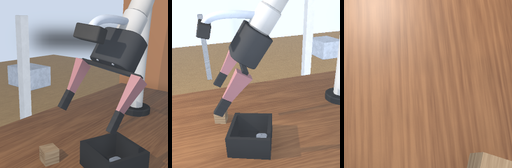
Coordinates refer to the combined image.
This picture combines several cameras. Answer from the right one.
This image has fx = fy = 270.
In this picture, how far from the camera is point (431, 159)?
~25.1cm.
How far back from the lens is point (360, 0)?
~28.3cm.
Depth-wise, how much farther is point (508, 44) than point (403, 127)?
~5.1cm.
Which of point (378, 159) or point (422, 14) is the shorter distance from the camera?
Point (378, 159).
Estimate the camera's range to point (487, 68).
~29.1cm.
